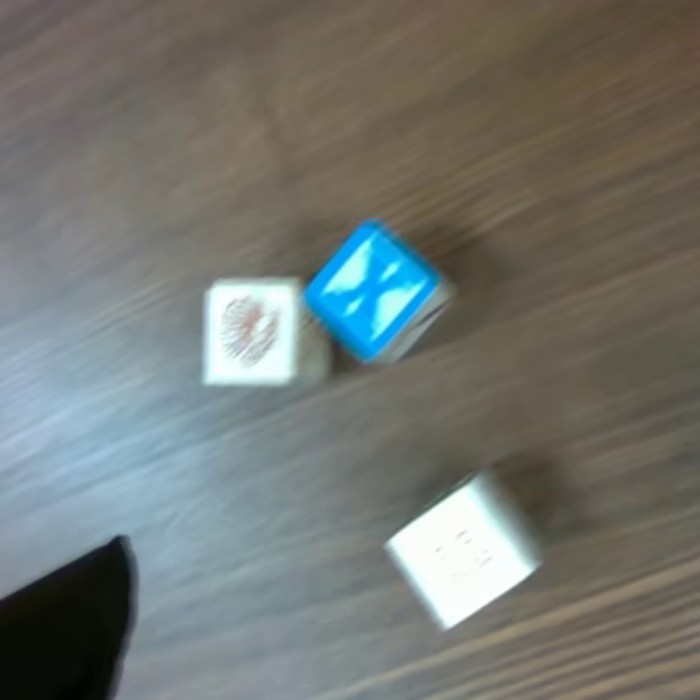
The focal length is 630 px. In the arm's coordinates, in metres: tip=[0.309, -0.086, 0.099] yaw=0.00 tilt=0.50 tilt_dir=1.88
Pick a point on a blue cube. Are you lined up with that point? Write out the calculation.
Blue cube: pixel (378, 292)
Going straight down, the gripper lands at: (480, 484)
Gap right in the image ≈ -0.028 m
Gap up in the image ≈ 0.055 m
Image right, in the arm's axes = (cos(yaw), sin(yaw)) = (cos(0.00), sin(0.00)) = (1.000, 0.000)
Image up, in the arm's axes = (-sin(yaw), cos(yaw)) = (0.000, 1.000)
Move = gap right * image right + gap up * image up = -0.028 * (1.000, 0.000) + 0.055 * (0.000, 1.000) = (-0.028, 0.055) m
New position = tip + move = (0.309, -0.086) + (-0.028, 0.055) = (0.281, -0.031) m
Length of the move = sqrt((-0.028)^2 + 0.055^2) = 0.062 m
Lined up (within 0.02 m)? 0.062 >= 0.02, so no
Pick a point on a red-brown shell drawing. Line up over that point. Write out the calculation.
Red-brown shell drawing: pixel (251, 321)
Going straight down, the gripper lands at: (480, 484)
Gap right in the image ≈ -0.068 m
Gap up in the image ≈ 0.047 m
Image right, in the arm's axes = (cos(yaw), sin(yaw)) = (cos(0.00), sin(0.00)) = (1.000, 0.000)
Image up, in the arm's axes = (-sin(yaw), cos(yaw)) = (0.000, 1.000)
Move = gap right * image right + gap up * image up = -0.068 * (1.000, 0.000) + 0.047 * (0.000, 1.000) = (-0.068, 0.047) m
New position = tip + move = (0.309, -0.086) + (-0.068, 0.047) = (0.241, -0.039) m
Length of the move = sqrt((-0.068)^2 + 0.047^2) = 0.083 m
Lined up before the move (within 0.02 m)? 0.083 >= 0.02, so no
